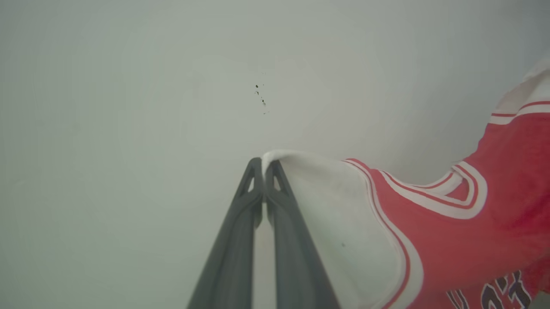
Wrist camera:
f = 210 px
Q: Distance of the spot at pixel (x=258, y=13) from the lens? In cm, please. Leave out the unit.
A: 34.1
